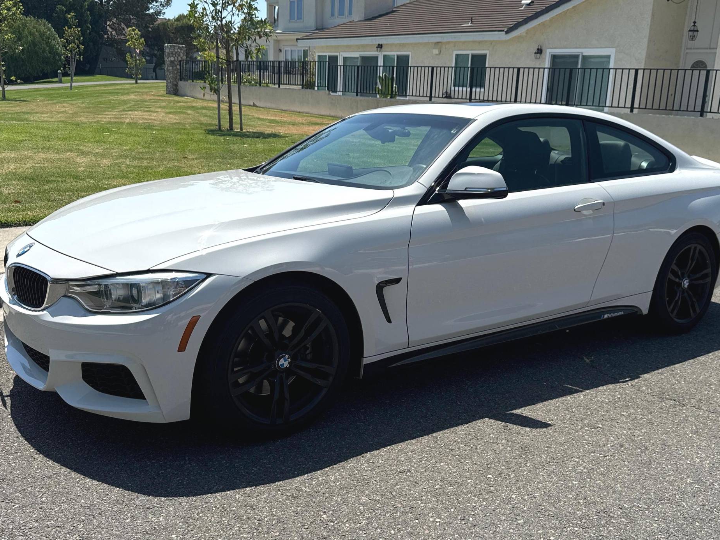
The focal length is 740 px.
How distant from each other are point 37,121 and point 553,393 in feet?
64.8

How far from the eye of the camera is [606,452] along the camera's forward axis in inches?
146

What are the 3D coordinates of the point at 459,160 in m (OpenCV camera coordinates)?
(0.57, -0.63, 4.27)

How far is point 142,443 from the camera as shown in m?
3.66

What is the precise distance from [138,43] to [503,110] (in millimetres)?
67826

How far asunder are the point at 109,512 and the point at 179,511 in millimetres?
282

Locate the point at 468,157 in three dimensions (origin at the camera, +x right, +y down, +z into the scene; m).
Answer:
(0.65, -0.68, 4.45)

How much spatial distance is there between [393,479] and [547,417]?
1.13 m

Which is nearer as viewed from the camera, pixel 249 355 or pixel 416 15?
pixel 249 355

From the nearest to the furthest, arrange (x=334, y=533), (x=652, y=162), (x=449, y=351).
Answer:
(x=334, y=533) → (x=449, y=351) → (x=652, y=162)

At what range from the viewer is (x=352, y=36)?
32535 millimetres

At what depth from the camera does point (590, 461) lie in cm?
361

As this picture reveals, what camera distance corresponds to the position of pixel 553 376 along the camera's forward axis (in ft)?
15.4

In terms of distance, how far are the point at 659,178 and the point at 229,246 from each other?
3.28m

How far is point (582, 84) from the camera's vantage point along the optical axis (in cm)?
2106

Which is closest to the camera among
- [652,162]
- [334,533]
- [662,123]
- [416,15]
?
[334,533]

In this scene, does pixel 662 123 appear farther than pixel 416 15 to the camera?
No

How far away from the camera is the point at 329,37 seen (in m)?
34.3

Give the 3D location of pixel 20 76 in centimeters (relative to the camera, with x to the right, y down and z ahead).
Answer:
(-2690, -1528, 5890)

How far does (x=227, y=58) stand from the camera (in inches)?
784

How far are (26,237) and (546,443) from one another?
9.81 feet

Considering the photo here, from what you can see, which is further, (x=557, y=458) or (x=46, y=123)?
(x=46, y=123)

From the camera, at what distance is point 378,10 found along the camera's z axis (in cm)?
3856
